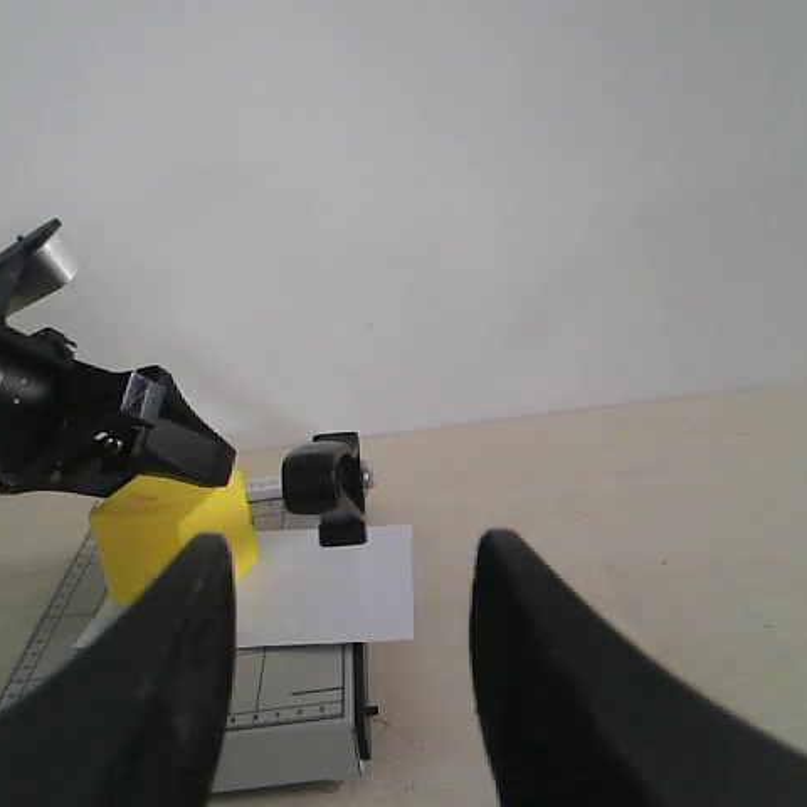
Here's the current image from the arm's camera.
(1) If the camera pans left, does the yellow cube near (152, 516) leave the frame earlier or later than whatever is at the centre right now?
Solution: Later
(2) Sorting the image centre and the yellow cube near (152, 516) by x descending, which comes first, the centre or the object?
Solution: The centre
